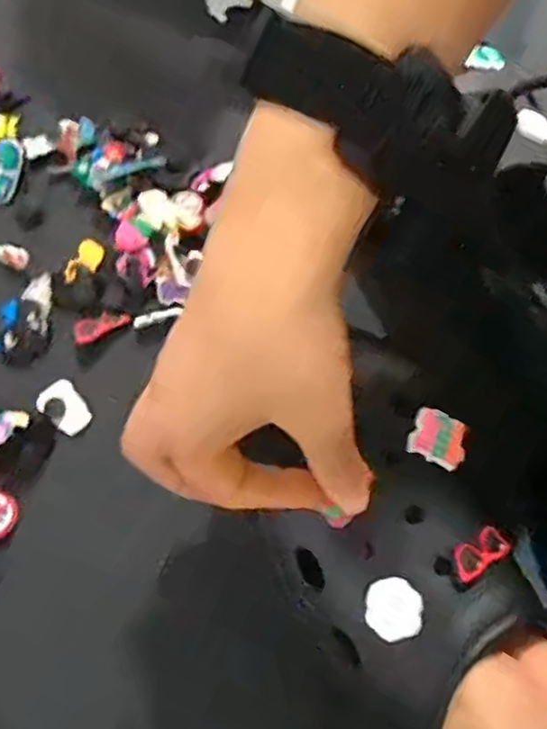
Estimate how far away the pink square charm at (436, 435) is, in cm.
28.6
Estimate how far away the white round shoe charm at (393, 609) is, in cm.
26.7
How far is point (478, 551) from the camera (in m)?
0.28
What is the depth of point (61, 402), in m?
0.36
